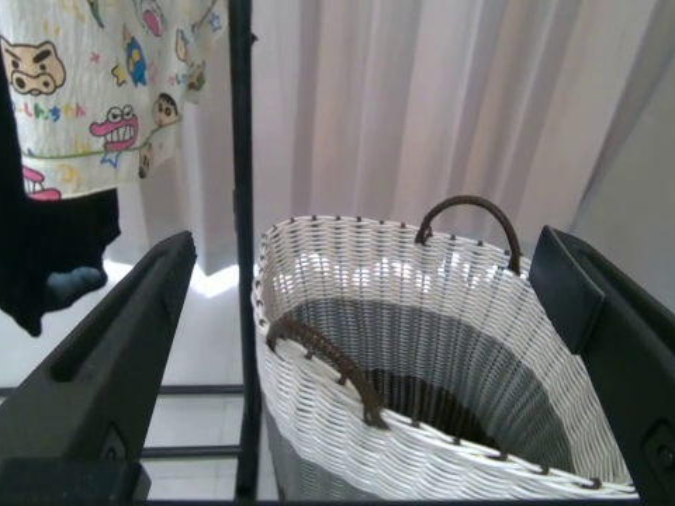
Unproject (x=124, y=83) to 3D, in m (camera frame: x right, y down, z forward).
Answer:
(-0.221, -0.176, 0.465)

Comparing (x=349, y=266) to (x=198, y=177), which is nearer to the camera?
(x=349, y=266)

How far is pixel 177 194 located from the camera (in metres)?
1.162

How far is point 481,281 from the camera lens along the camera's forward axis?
0.680 m

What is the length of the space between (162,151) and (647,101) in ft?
3.895

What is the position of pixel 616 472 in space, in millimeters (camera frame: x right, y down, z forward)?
(275, 217, 446)

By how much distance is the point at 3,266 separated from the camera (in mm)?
578

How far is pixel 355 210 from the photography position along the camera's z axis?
4.166 feet

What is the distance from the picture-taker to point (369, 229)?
71.0 cm

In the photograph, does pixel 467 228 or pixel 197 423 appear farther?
pixel 467 228

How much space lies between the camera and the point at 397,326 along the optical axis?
0.782m

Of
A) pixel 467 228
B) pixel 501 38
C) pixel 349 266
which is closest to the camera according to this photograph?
pixel 349 266

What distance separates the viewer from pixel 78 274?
677mm

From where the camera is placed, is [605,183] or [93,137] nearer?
[93,137]

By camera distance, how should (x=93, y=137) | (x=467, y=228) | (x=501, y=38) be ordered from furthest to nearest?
(x=467, y=228) > (x=501, y=38) > (x=93, y=137)

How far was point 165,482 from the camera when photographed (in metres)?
0.796

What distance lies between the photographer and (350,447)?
0.453 m

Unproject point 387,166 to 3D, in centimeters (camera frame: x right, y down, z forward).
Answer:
(13.1, -22.9, 120.2)

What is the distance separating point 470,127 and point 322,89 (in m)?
0.383

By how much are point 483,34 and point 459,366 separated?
2.420ft

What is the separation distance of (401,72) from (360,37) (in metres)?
0.126

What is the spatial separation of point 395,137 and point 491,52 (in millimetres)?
287

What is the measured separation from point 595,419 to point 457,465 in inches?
8.76
